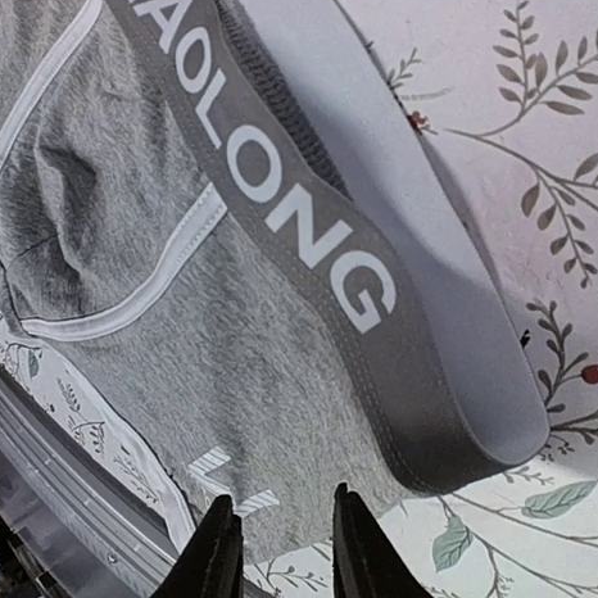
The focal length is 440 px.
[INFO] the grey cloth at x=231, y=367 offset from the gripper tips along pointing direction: 5.4cm
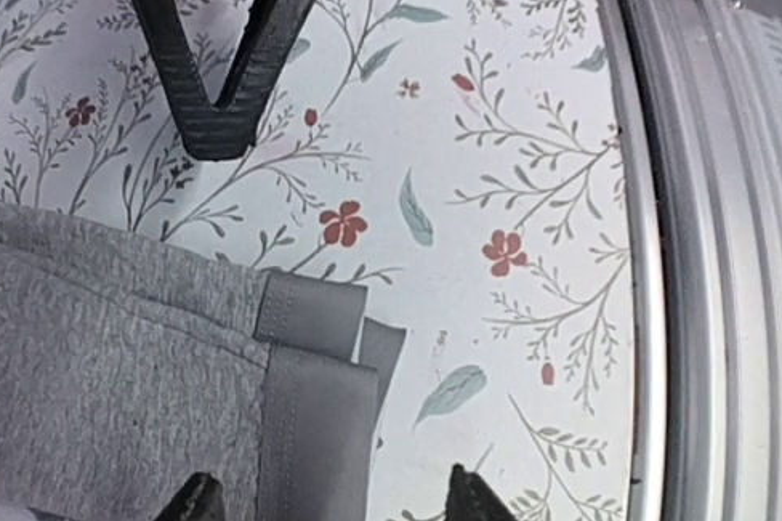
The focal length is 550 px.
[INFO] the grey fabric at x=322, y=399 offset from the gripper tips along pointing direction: 5.0cm
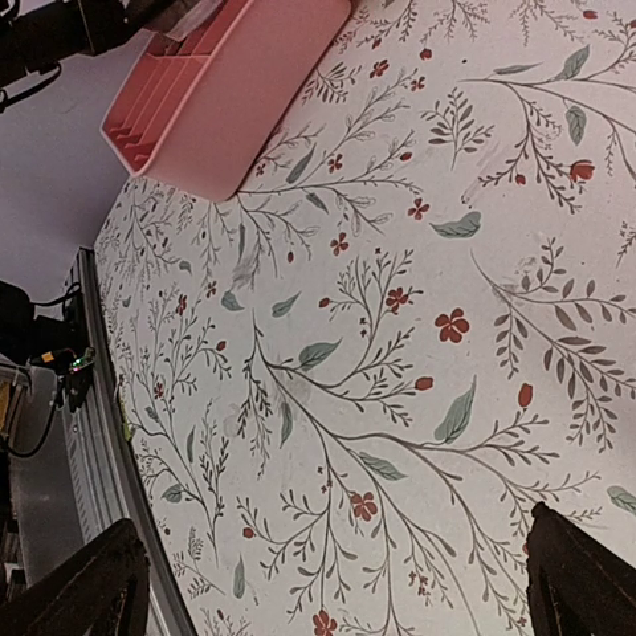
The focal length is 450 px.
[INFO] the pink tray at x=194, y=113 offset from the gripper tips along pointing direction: 27.7cm
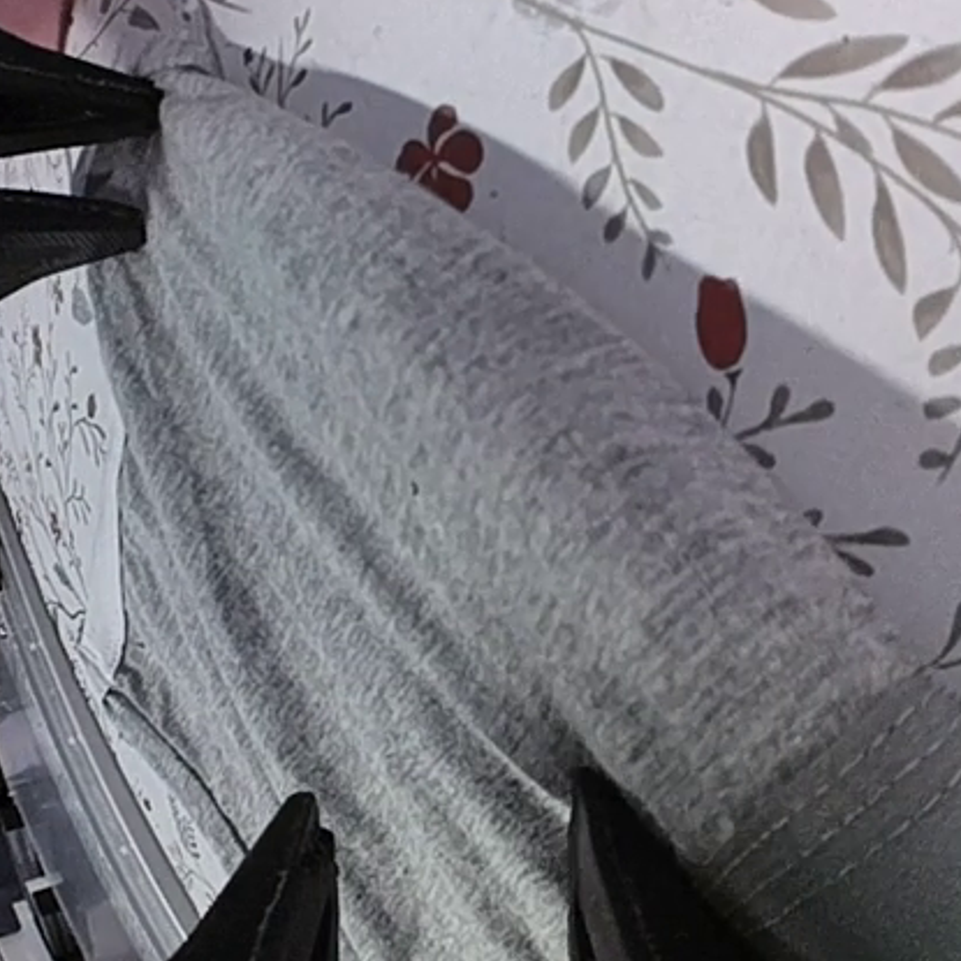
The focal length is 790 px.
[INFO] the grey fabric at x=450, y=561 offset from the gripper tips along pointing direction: 1.9cm
